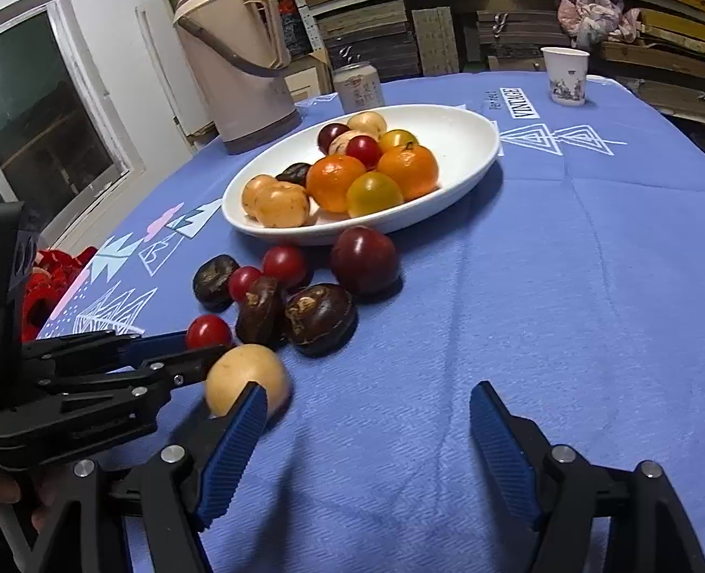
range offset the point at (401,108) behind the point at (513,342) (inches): 8.2
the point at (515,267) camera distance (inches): 7.0
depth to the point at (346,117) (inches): 14.9
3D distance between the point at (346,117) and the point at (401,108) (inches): 2.7
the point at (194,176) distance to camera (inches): 21.2
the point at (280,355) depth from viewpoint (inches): 7.3
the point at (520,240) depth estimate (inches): 7.6
